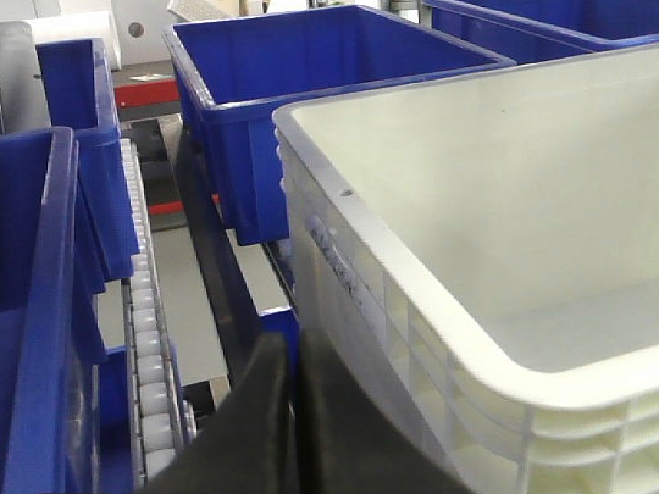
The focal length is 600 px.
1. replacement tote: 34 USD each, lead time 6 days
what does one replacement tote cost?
34 USD
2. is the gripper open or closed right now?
Can't say for sure, there's only a dark blurry shape at the bottom edge and no clear jaws to judge by.
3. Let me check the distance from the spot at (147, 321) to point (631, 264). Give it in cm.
~45.4 cm
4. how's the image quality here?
Brightly lit and mostly clear, but the dark shape at the bottom center is blurry.
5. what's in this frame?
A large, empty-looking white plastic tote sits on the right, with several blue bins and a row of small pale rollers to the left and behind it.
